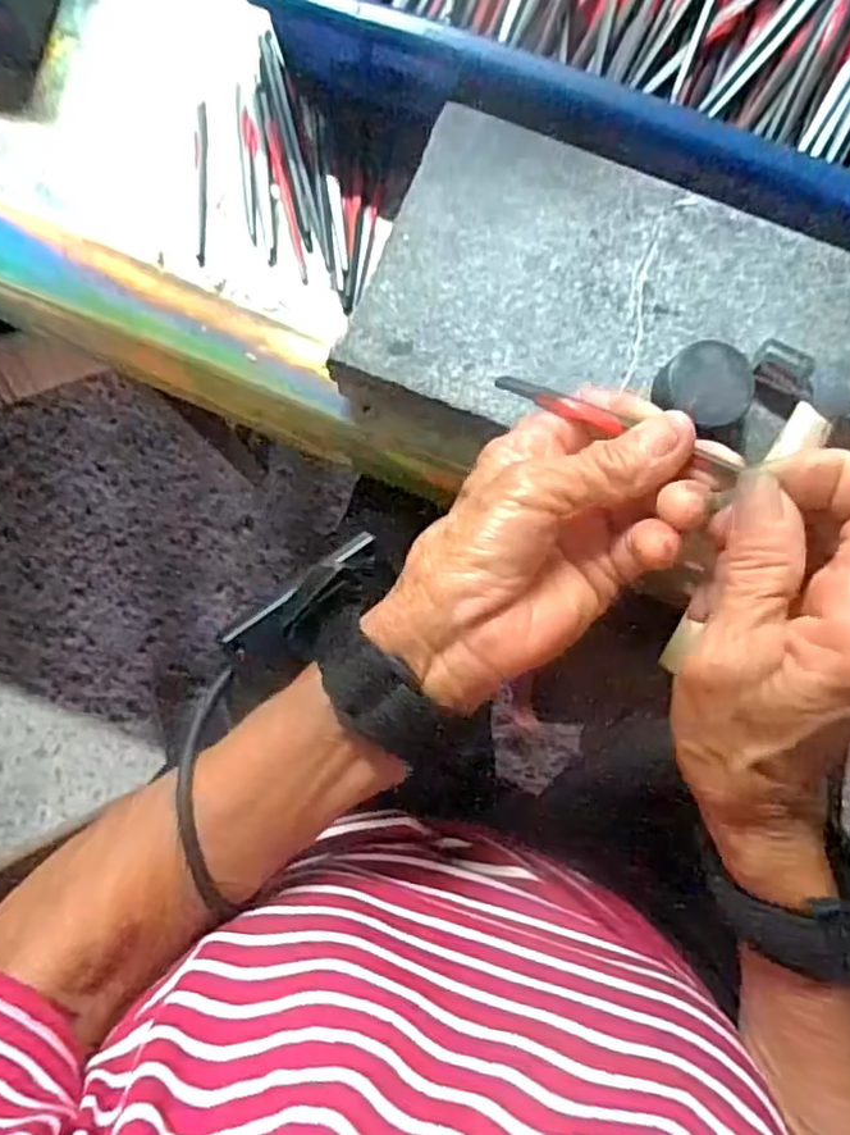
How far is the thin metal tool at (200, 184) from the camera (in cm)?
39.6
